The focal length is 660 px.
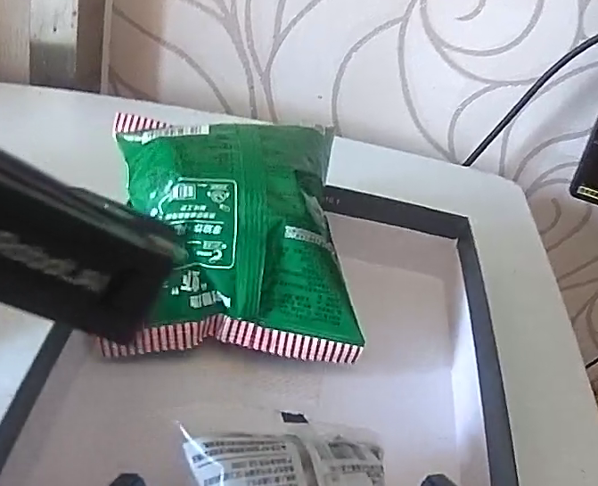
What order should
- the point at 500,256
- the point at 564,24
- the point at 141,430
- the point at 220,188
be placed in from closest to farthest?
the point at 141,430, the point at 220,188, the point at 500,256, the point at 564,24

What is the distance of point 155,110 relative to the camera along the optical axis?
0.50 m

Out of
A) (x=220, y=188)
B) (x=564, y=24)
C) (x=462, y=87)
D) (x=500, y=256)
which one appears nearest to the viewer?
(x=220, y=188)

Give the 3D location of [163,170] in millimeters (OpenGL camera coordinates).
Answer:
(-57, 32, -278)

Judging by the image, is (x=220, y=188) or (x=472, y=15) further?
(x=472, y=15)

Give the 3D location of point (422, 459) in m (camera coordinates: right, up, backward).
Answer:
(0.052, -0.088, -0.260)

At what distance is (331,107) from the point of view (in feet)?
2.04

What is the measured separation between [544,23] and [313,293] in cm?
40.9

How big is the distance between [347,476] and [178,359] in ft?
0.36

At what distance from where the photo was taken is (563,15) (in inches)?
21.15

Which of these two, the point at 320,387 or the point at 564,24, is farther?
the point at 564,24

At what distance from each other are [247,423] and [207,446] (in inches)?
2.36

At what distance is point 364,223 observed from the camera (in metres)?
0.36

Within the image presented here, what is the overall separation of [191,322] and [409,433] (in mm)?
104

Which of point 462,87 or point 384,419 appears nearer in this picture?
point 384,419

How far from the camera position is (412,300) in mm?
347

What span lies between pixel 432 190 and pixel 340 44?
194 mm

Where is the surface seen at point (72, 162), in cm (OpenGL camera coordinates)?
(-14.7, 5.5, -41.4)

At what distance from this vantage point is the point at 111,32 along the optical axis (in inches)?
23.94

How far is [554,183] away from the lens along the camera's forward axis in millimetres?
624

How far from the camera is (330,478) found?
0.20 meters

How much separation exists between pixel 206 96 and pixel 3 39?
0.682 ft

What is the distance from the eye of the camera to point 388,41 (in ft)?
1.90
